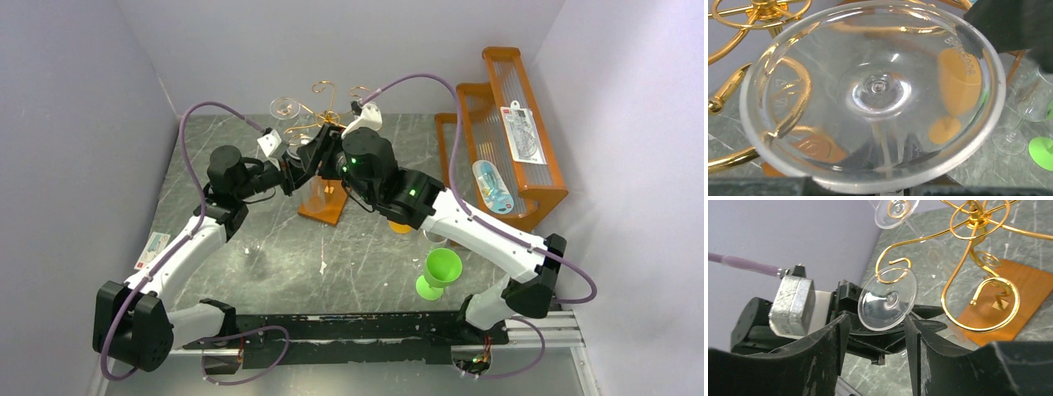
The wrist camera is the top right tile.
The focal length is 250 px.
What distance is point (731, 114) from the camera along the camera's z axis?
19.81 inches

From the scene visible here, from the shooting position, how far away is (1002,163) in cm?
43.5

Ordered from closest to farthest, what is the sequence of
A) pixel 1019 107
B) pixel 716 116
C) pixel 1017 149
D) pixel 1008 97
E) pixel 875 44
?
pixel 875 44 < pixel 1019 107 < pixel 1017 149 < pixel 716 116 < pixel 1008 97

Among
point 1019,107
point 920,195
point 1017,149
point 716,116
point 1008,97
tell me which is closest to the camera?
point 920,195

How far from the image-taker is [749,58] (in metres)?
0.58

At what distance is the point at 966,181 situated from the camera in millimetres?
413

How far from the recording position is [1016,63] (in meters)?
0.55

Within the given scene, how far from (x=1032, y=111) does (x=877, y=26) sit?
393 mm

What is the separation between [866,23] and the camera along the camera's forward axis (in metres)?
0.09

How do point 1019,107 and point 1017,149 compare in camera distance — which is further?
point 1017,149

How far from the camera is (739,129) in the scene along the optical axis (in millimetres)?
481

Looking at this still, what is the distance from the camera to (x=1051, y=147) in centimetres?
43.6

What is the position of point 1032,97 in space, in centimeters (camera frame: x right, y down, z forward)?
(24.2, -0.1, 37.5)

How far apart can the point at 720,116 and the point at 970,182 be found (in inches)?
18.60

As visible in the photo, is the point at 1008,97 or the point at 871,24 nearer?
the point at 871,24

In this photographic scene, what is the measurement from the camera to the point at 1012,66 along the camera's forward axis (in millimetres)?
552

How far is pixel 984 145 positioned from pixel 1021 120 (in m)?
0.11

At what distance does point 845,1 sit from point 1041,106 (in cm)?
57.5

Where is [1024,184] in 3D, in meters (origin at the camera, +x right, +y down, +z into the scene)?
(0.251, 0.150, 0.408)

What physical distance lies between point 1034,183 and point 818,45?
0.47 m

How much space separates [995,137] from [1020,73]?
22.0 centimetres

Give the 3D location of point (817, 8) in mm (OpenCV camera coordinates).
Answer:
(-163, -232, 682)
